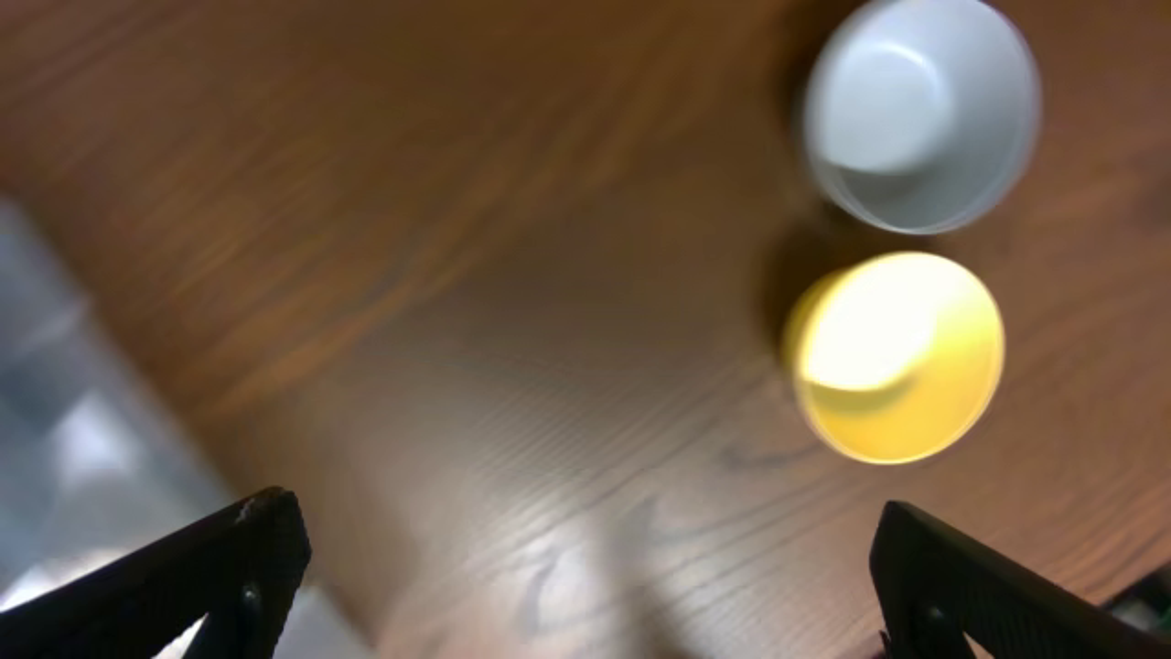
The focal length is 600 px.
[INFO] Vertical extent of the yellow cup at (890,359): 36 mm
